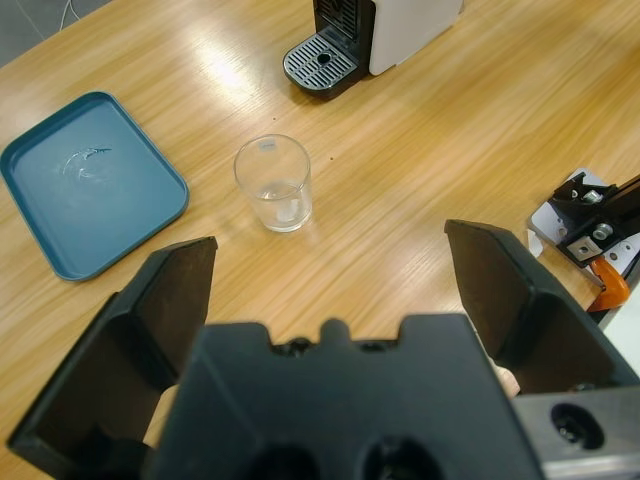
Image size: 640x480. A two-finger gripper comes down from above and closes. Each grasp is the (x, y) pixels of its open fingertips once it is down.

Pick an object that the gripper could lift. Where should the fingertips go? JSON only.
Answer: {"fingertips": [[231, 178], [315, 177]]}

